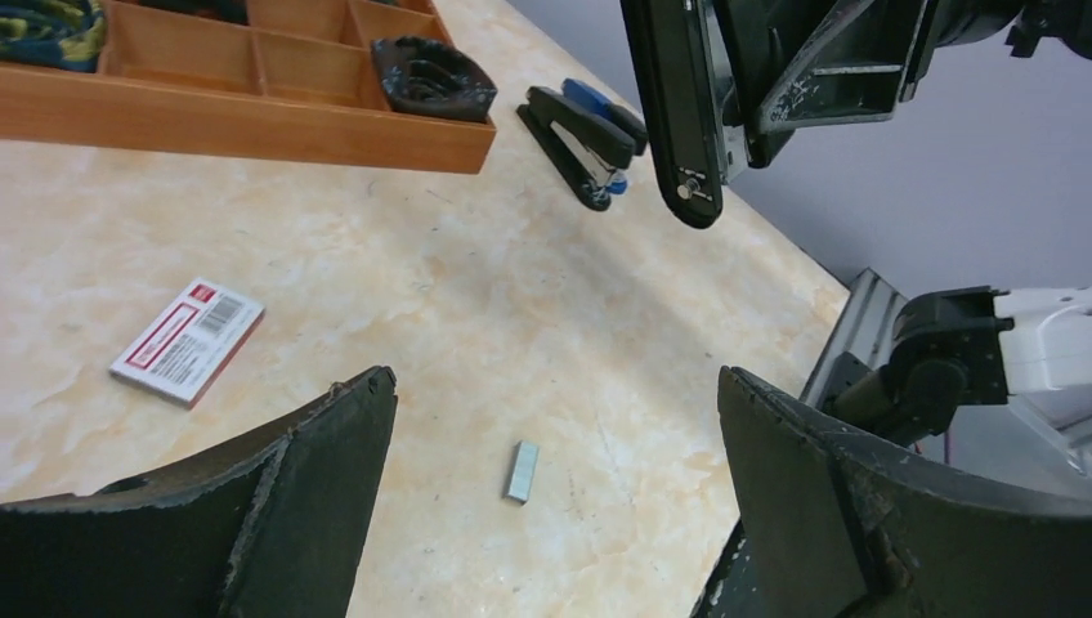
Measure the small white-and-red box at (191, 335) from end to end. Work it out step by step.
True size ≈ 6.6 cm
Edges: (149, 389), (227, 290)
Size in the image = √((227 − 149)² + (389 − 290)²) = 126 px
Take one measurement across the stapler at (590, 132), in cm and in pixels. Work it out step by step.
True size ≈ 8.9 cm
Edges: (552, 160), (623, 108)
Size in the image = √((623 − 552)² + (160 − 108)²) = 88 px
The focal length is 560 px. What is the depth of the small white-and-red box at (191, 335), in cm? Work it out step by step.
Distance from the camera = focal length × true size ÷ size in the image = 560 × 6.6 ÷ 126 = 29.3 cm
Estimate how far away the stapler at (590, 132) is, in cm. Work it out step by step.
Distance from the camera = focal length × true size ÷ size in the image = 560 × 8.9 ÷ 88 = 56.6 cm
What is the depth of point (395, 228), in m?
0.413
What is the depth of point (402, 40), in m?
0.450
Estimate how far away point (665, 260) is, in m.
0.536
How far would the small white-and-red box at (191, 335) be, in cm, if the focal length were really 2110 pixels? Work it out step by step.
Distance from the camera = focal length × true size ÷ size in the image = 2110 × 6.6 ÷ 126 = 110.5 cm
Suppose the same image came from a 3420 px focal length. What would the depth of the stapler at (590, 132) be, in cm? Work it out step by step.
Distance from the camera = focal length × true size ÷ size in the image = 3420 × 8.9 ÷ 88 = 345.9 cm
